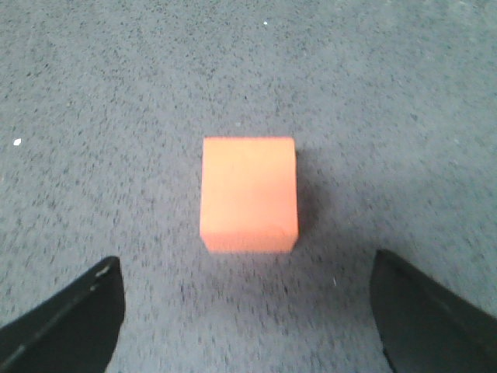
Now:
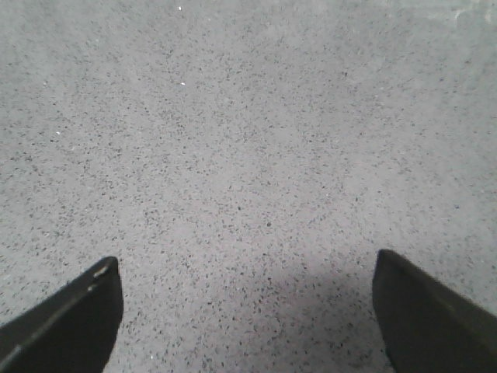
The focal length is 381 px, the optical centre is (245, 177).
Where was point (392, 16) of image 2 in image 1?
[475, 40]
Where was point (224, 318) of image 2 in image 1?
out of view
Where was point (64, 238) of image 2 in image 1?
hidden
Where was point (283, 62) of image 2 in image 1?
[342, 95]
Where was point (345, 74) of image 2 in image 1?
[414, 117]
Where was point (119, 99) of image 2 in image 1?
[152, 132]
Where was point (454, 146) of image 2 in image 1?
out of view
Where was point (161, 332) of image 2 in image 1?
out of view
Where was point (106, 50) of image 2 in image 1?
[136, 64]
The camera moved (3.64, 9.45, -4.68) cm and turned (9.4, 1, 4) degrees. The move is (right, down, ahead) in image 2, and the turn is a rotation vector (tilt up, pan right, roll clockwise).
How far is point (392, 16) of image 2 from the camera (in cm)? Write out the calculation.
In image 1: (475, 40)
Lens distortion: small
Corrected for the turn = (475, 40) rotated by (-9.4, -1, -4) degrees = (448, 94)
Disparity in y = 94 - 16 = 78 px
Pixels from centre = 94 - 177 = -83 px
Depth = (focal length × move down - pixels from centre × move ahead) / disparity = (381 × 9.45 - (-83) × (-4.68)) / 78 = (3600.45 - 388.44) / 78 = 3212.01 / 78 = 41.2 cm
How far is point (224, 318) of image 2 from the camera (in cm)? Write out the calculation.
In image 1: out of view, so can't triangulate
Estimated depth ≈ 26.3 cm
